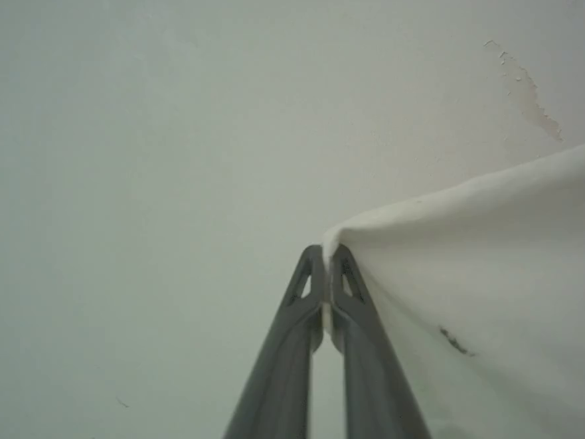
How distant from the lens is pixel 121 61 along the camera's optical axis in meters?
0.20

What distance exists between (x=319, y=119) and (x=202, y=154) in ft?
0.22

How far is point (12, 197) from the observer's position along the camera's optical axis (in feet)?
0.72

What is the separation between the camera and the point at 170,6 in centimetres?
19.3

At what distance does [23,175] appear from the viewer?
21.9 cm

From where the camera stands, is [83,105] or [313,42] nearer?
[313,42]

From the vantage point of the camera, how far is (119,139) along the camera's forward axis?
202 mm

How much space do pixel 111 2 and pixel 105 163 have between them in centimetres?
10.0

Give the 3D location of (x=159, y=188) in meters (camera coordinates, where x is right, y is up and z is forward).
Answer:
(-0.075, 0.017, 0.196)

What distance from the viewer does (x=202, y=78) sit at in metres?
0.19

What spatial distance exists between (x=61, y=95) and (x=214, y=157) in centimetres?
10.9

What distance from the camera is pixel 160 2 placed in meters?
0.20

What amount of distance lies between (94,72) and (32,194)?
0.09m

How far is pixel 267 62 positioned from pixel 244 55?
0.59 inches

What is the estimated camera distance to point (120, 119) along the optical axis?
201 millimetres

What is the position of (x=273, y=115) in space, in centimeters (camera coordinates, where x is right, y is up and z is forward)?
(-1.0, 5.7, 17.8)

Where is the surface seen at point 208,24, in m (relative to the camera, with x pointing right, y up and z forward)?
(-0.048, 0.111, 0.187)

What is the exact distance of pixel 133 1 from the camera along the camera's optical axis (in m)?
0.20

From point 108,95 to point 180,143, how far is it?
5.6 centimetres
